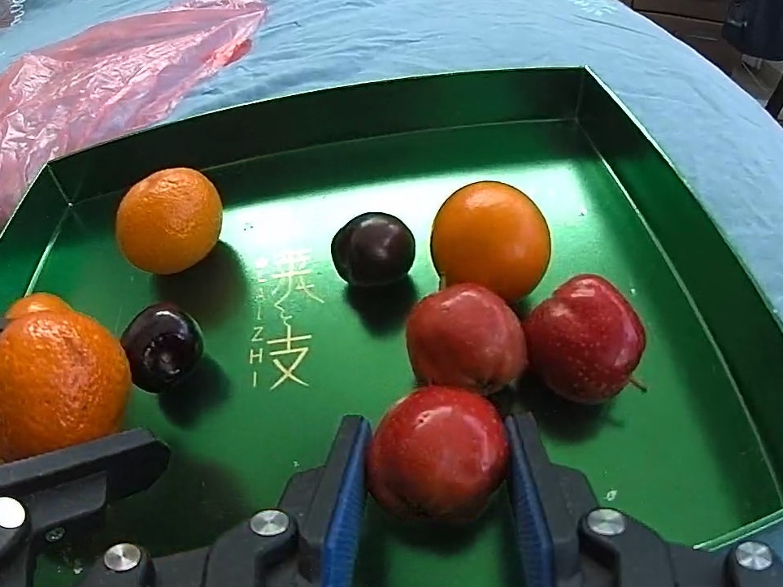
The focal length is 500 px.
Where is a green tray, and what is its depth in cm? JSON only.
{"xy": [728, 444], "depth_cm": 13.1}
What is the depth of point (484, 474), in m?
0.098
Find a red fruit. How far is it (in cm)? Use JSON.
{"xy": [439, 451], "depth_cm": 9.8}
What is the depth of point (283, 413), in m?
0.146
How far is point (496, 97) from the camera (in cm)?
23.4
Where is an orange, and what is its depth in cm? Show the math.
Pixel: (489, 232)
Endpoints: (434, 222), (550, 254)
Size in pixels = sqrt((550 - 434)^2 + (254 - 222)^2) = 120 px
True size: about 3.7 cm
Depth = focal length * true size / size in pixels = 500 * 3.7 / 120 = 15.4 cm
